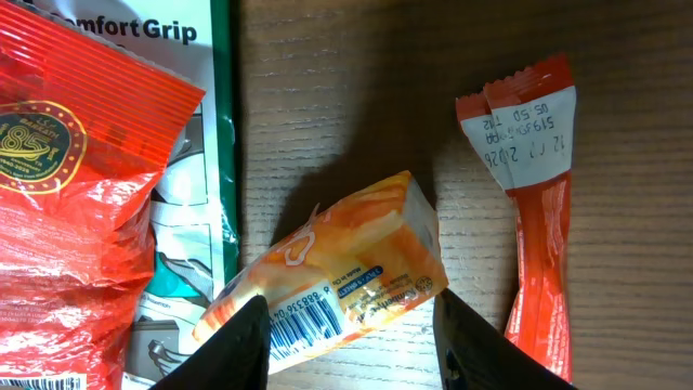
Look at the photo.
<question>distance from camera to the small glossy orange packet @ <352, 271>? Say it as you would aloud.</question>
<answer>ninety millimetres</answer>
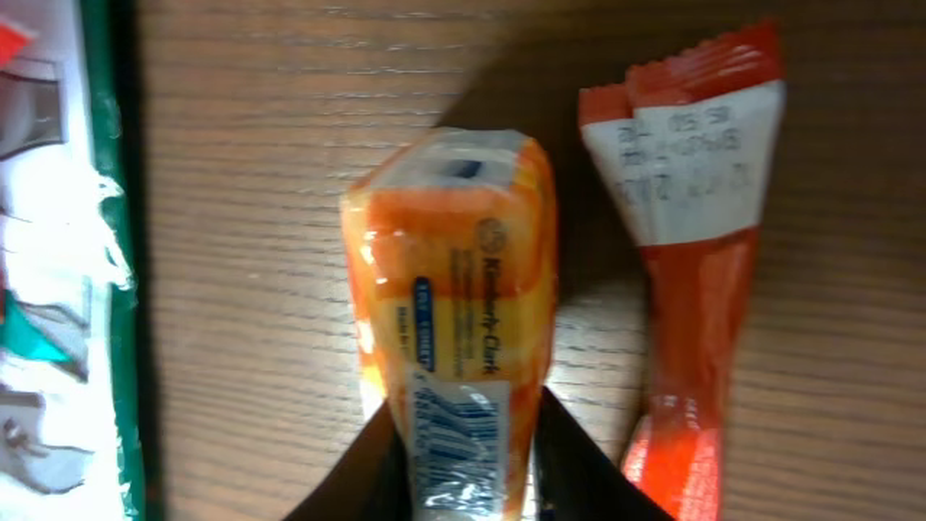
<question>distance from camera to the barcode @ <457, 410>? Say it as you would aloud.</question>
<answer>seventy-one millimetres</answer>
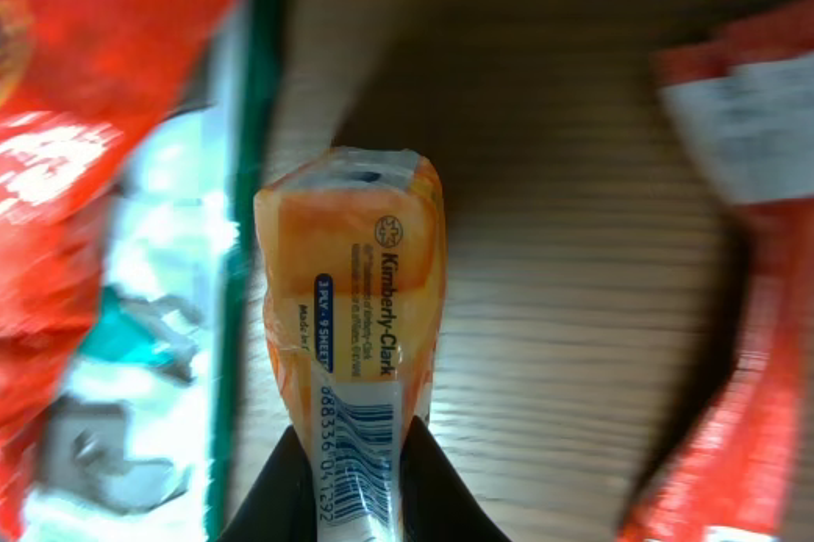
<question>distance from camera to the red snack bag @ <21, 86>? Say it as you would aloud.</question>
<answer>seventy-four millimetres</answer>
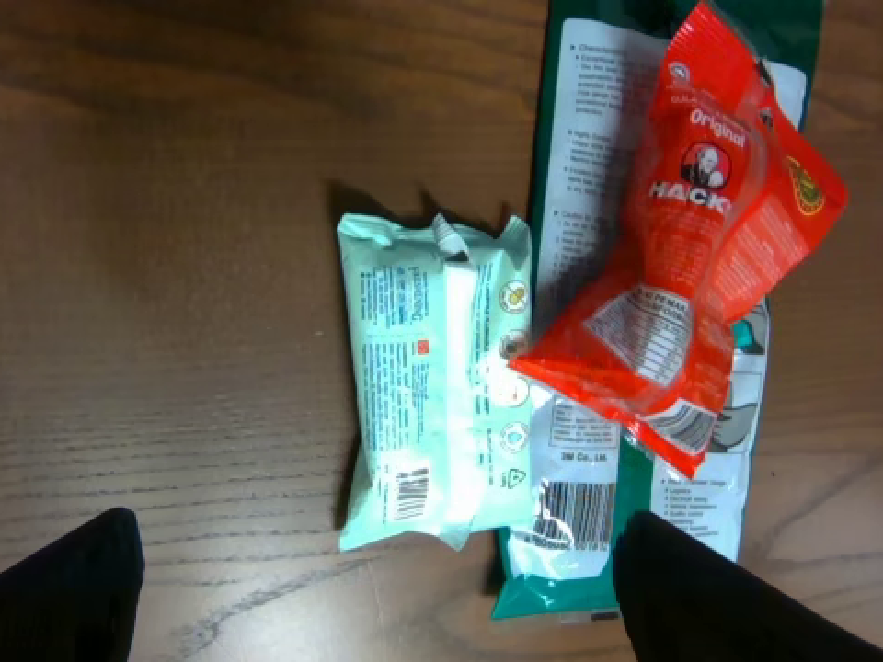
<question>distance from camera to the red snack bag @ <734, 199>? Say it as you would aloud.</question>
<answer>two hundred twelve millimetres</answer>
